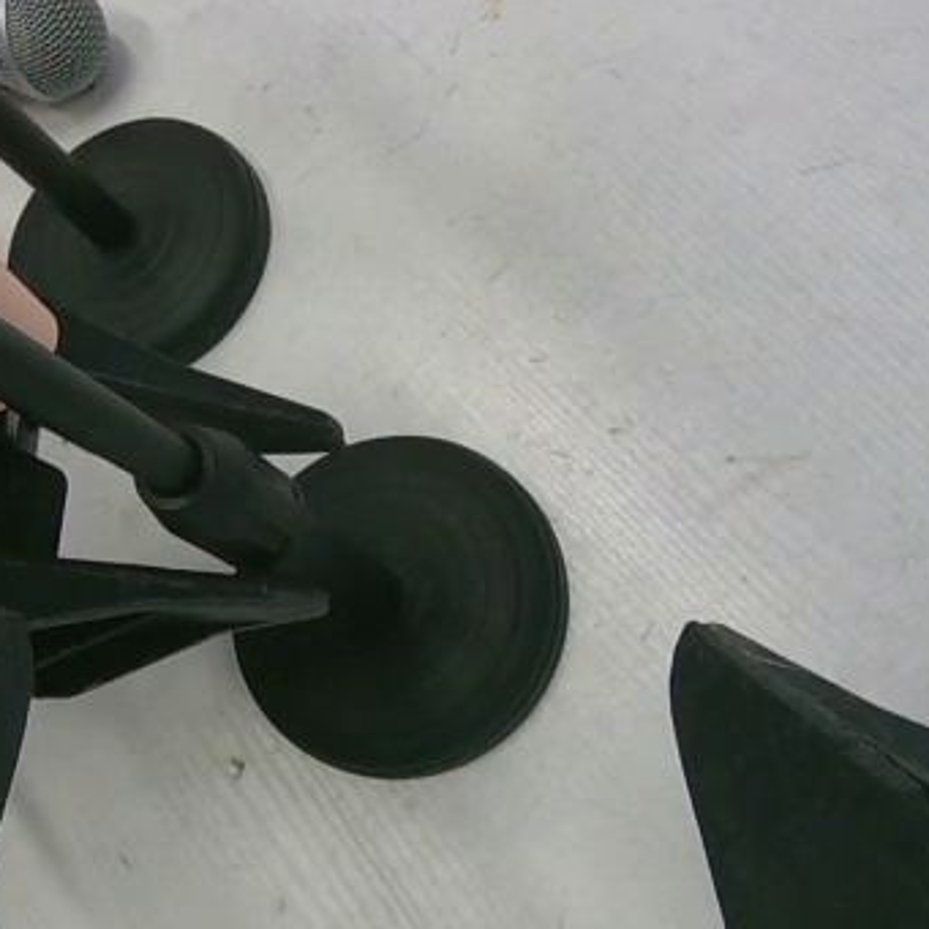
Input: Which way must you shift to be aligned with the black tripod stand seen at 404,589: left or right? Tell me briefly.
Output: Looks like right.
